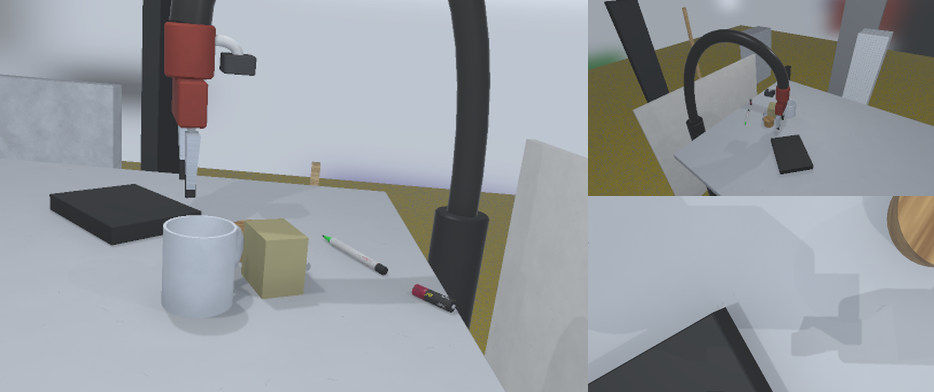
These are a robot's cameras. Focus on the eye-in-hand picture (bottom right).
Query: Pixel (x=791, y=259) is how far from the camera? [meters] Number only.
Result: 0.225
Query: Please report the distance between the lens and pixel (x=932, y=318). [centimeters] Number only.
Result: 21.2
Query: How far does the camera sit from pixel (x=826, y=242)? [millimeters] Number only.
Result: 220
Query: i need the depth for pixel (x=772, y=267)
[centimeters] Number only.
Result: 22.7
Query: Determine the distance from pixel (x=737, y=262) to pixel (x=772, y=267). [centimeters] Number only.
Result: 2.0
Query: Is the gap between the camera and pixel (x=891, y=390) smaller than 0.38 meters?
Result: Yes
